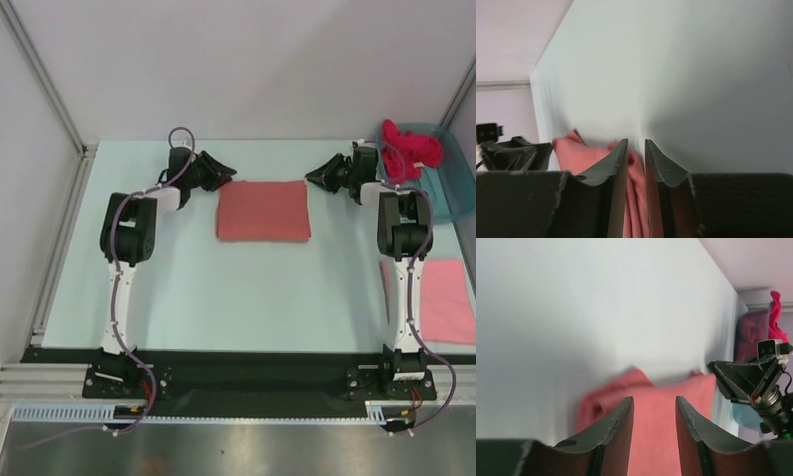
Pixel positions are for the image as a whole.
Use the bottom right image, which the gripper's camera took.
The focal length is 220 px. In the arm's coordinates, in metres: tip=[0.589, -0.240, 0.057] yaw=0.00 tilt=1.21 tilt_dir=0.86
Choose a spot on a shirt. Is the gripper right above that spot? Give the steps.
Shirt: at (651, 459)
Where the gripper would land: (612, 394)
Error right in the picture ≈ 0.044 m
Error up in the picture ≈ -0.069 m
Picture right, in the arm's axes = (cos(yaw), sin(yaw)) = (cos(0.00), sin(0.00)) = (1.000, 0.000)
Picture up, in the arm's axes = (-sin(yaw), cos(yaw)) = (0.000, 1.000)
Move = error right * picture right + error up * picture up = 0.044 * (1.000, 0.000) + (-0.069) * (0.000, 1.000) = (0.044, -0.069) m
New position = tip + move = (0.589, -0.240) + (0.044, -0.069) = (0.633, -0.309) m
Distance to move = sqrt(0.044^2 + (-0.069)^2) = 0.082 m
Lined up (within 0.02 m)? 0.082 >= 0.02, so no
